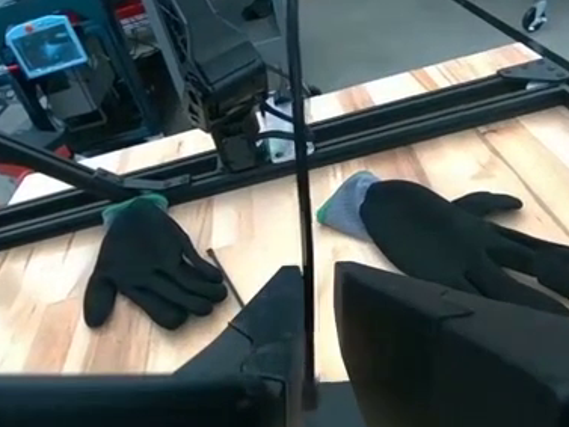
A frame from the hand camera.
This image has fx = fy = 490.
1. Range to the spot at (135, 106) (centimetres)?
260.8 cm
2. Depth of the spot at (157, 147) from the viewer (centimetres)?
69.9 cm
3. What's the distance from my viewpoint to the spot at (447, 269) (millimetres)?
382 mm
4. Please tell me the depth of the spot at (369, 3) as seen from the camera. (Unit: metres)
3.462 m
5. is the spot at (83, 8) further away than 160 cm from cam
yes
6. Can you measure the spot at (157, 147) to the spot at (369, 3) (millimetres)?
3202 mm
